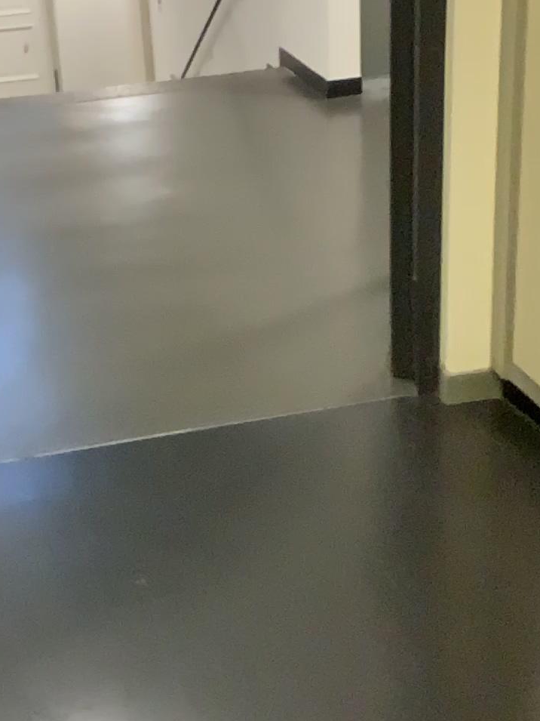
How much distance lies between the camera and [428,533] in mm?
2567

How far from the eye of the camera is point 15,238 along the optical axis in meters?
4.39

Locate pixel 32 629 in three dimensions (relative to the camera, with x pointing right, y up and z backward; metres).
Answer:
(-0.46, -0.51, -2.33)

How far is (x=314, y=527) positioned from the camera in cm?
261

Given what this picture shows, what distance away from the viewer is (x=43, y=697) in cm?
216

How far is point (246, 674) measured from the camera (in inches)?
86.4

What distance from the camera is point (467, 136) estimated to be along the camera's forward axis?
9.07 ft

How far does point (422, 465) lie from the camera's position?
283 cm

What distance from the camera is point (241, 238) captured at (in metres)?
4.26

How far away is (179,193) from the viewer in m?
4.75

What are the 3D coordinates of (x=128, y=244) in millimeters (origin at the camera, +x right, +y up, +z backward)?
(-503, 413, -4266)

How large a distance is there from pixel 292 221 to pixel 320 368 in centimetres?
120

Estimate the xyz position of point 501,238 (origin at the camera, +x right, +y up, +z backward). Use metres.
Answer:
(0.55, 0.29, -2.89)
